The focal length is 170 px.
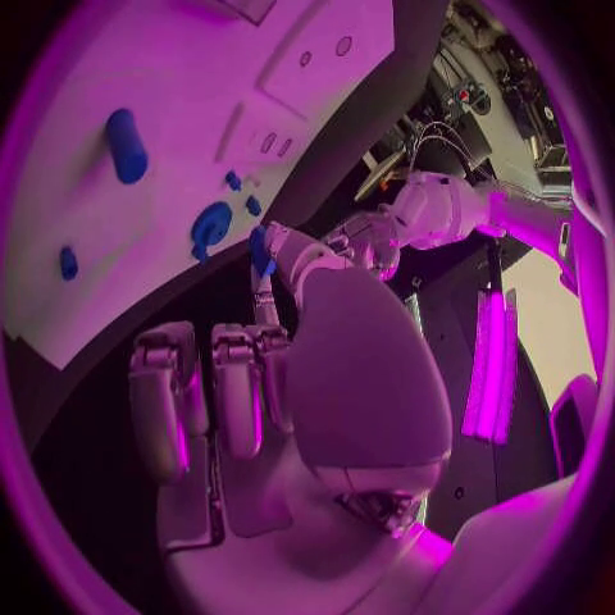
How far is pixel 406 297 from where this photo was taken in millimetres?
2596

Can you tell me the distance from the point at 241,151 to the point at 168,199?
8.0cm

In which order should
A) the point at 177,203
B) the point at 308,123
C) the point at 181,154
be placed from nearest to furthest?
the point at 181,154 < the point at 177,203 < the point at 308,123

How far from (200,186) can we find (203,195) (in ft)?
0.045

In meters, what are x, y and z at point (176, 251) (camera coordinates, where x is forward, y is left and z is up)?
(0.184, 0.164, 0.058)

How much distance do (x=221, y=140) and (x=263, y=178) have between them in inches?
4.39

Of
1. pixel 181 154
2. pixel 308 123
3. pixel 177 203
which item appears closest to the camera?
pixel 181 154

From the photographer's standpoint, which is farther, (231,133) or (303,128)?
(303,128)

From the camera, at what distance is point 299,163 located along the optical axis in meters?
0.262

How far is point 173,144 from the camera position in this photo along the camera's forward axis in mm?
83

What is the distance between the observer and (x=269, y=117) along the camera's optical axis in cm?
12.8

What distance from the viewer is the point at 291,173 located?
27.6 cm

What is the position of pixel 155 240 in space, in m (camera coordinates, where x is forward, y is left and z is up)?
(0.138, 0.157, 0.058)

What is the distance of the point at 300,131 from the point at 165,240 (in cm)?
19.7

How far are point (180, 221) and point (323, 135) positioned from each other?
243 mm

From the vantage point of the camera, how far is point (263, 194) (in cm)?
26.2

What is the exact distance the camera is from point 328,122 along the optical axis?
0.207 meters

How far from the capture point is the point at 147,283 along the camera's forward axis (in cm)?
17.1

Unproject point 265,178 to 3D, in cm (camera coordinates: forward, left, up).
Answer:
(23.0, 5.6, 15.6)

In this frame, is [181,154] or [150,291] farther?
[150,291]

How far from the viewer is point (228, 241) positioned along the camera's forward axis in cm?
29.4

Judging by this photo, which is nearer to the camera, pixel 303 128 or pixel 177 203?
pixel 177 203
